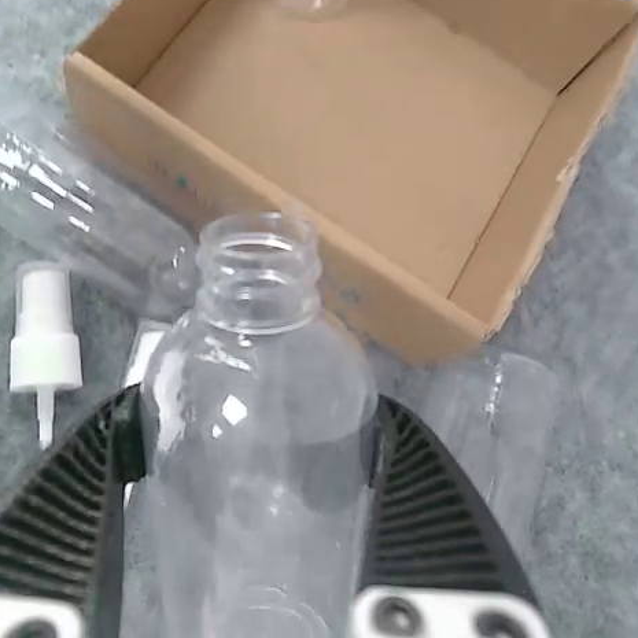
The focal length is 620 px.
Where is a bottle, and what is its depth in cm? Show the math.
Position in the image: (260, 398)
Edge pixels: (144, 425), (375, 425)
Span in pixels = 375 - 144 = 231 px
Physical span ~ 4.4 cm
Distance = focal length * physical span / span in pixels = 620 * 4.4 / 231 = 11.8 cm
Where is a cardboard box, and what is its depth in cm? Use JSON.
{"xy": [424, 120], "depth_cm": 27.4}
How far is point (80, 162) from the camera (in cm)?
22.9
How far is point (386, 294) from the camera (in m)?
0.191
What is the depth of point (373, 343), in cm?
23.2
